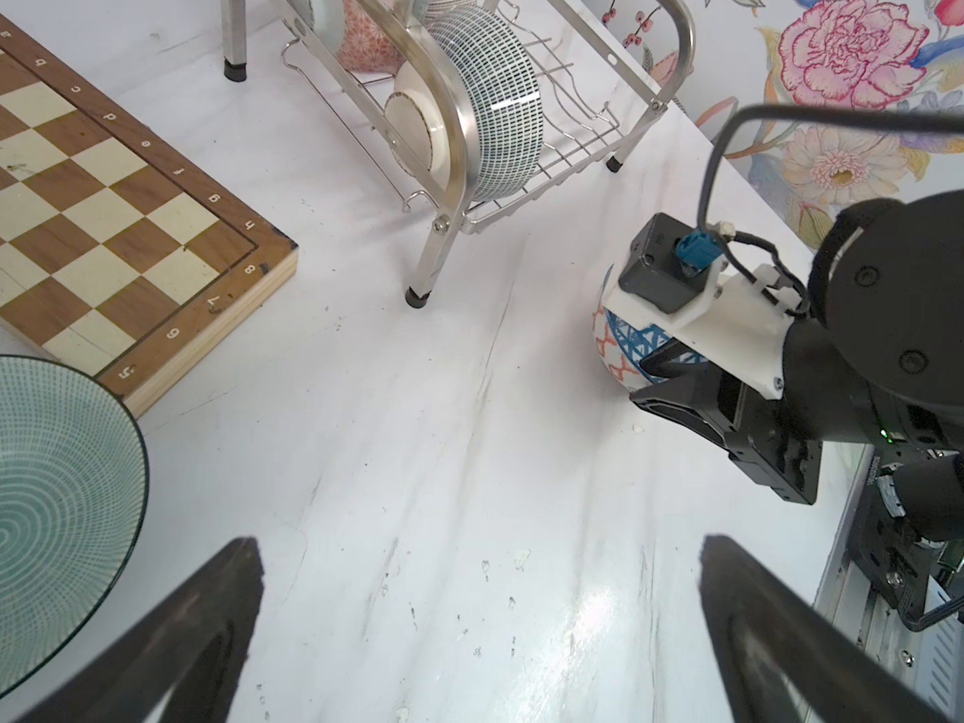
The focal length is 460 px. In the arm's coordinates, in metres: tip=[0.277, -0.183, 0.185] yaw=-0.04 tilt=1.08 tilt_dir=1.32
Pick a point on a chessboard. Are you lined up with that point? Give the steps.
Chessboard: at (0, 170)
Where the gripper would land if it went straight down: (351, 603)
Error right in the picture ≈ -0.209 m
Error up in the picture ≈ 0.177 m
Picture right, in the arm's axes = (cos(yaw), sin(yaw)) = (cos(-0.04), sin(-0.04)) = (0.999, -0.040)
Picture up, in the arm's axes = (-sin(yaw), cos(yaw)) = (0.040, 0.999)
Move = error right × picture right + error up × picture up = -0.209 × (0.999, -0.040) + 0.177 × (0.040, 0.999) = (-0.202, 0.185) m
Target = tip + move = (0.277, -0.183) + (-0.202, 0.185) = (0.075, 0.002) m
Distance to move = √((-0.202)² + 0.185²) = 0.274 m
Lined up (within 0.02 m)? 0.274 ≥ 0.02, so no
